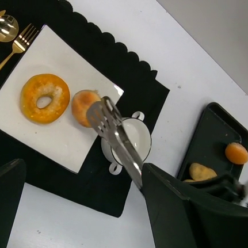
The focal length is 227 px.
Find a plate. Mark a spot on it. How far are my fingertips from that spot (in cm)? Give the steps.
Where the fingertips would meet: pixel (82, 165), depth ≈ 14.9 cm
Plate: pixel (71, 141), depth ≈ 46.4 cm
Ahead = object depth - fingertip depth = 46.4 - 14.9 = 31.5 cm
Right of the fingertips ≈ -3.5 cm
Down from the fingertips ≈ -1.5 cm
Distance = √(ahead² + right² + down²) = √(31.5² + (-3.5)² + (-1.5)²) = 31.7 cm
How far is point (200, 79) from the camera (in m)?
0.641
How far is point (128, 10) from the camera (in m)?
0.524
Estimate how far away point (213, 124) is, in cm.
67.3
